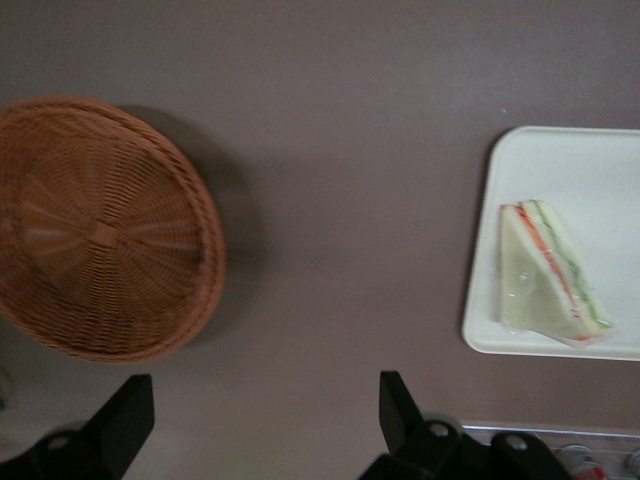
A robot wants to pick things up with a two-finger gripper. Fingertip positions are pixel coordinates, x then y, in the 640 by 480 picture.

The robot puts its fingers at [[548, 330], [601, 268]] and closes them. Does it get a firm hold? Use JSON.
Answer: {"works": false, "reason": "slips"}

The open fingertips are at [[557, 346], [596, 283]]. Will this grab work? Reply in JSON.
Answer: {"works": true}

